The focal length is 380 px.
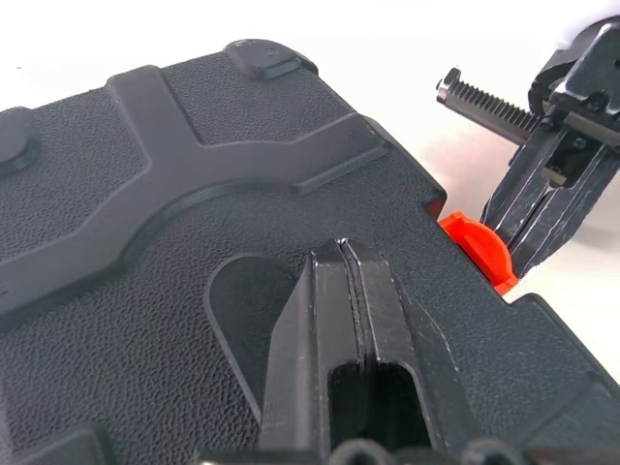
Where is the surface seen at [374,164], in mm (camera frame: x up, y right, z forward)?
(24, 22, 131)

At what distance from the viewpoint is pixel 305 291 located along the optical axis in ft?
0.230

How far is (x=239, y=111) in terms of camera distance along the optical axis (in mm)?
142

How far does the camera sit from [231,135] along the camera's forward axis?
0.135 meters

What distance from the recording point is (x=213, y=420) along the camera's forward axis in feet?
0.270

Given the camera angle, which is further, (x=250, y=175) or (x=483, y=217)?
(x=483, y=217)

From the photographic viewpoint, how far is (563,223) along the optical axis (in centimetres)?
12.7

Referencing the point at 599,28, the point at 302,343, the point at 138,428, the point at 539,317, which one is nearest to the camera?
the point at 302,343

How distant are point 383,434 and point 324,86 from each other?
12.8 centimetres

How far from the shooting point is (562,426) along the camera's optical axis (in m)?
0.093

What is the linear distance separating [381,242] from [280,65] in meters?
0.086

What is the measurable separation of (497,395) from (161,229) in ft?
0.323

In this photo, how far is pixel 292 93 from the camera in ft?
0.486

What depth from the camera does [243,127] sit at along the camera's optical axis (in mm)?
137

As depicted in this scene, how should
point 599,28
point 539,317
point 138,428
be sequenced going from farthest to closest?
point 599,28
point 539,317
point 138,428

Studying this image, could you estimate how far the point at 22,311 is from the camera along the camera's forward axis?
3.78 inches

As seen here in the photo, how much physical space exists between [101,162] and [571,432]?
153 millimetres

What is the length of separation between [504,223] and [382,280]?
82mm

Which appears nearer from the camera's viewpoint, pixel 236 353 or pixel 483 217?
pixel 236 353

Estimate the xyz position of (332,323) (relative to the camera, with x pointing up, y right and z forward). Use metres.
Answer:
(-0.014, 0.004, 0.063)

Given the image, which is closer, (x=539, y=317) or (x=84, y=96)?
(x=539, y=317)

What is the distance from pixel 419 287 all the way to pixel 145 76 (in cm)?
12.7

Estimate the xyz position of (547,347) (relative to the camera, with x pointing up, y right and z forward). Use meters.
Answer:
(-0.031, 0.065, 0.104)
